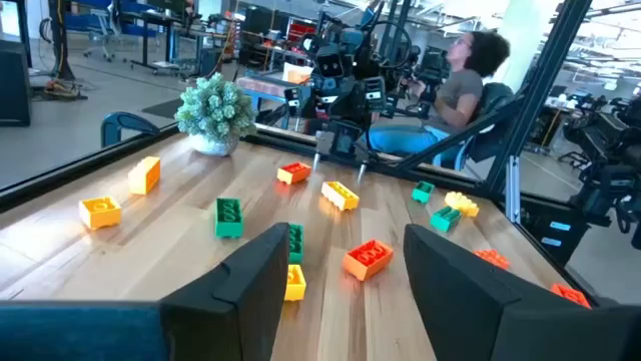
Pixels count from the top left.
Prompt: Along the approach vector, what's the offset from the TCP to the green block at (227, 205)?
Response: 30.1 centimeters

Prompt: Tell me how much farther the gripper must advance to line up with the orange-yellow block at (101, 210).
Response: 23.7 centimeters

Prompt: Which direction and how far sideways to align the fingertips with the green block at (227, 205)?
Response: left 13.8 centimeters

Prompt: What left-right shift would put the TCP in line with the orange-yellow block at (101, 210)?
Response: left 26.3 centimeters

Prompt: Tell me whether the orange-red block at (366, 260) is left or right of the end effector.
Response: right

Prompt: Would moving the gripper 10 centimeters in its pointing direction leave it still before the orange-red block at (366, 260)? (yes/no)
Response: yes

